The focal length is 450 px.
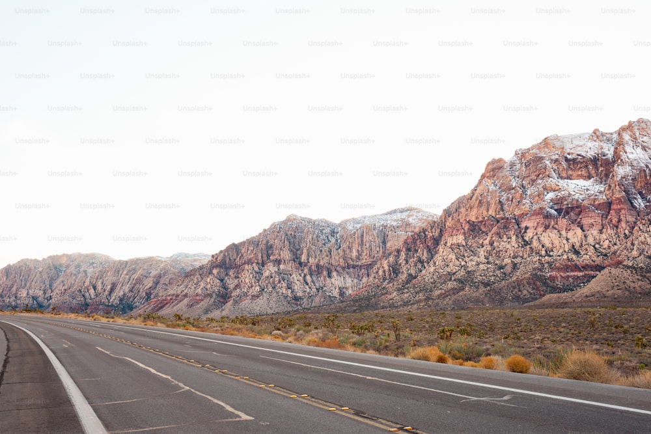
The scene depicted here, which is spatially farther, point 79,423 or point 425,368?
point 425,368

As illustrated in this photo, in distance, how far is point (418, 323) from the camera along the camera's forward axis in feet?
172

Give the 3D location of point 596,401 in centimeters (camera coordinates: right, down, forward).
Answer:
(482, 328, 803)

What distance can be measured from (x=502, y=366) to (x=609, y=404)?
19.9ft

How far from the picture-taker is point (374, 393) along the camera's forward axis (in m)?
9.12

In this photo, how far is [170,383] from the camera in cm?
1055

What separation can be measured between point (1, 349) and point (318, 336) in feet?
56.8

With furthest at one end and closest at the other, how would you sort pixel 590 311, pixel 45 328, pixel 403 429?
pixel 590 311
pixel 45 328
pixel 403 429

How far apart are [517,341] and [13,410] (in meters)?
29.6

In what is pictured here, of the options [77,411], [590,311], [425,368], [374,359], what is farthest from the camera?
[590,311]

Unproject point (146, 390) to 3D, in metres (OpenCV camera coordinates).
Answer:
(-3.89, 3.76, 9.82)

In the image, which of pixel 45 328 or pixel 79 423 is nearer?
pixel 79 423

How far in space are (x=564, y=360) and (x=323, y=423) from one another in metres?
9.38

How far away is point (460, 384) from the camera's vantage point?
33.0 ft

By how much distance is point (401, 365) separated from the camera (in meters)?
13.8

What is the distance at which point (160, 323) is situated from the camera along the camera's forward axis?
49.9 metres

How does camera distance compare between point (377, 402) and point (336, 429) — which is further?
point (377, 402)

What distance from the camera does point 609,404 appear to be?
7805mm

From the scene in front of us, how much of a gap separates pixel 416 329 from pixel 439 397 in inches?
1411

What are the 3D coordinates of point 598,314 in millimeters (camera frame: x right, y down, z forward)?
(32609, 11660, 54000)

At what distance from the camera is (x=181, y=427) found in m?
6.76

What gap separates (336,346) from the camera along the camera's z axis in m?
22.6

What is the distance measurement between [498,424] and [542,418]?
0.85 m
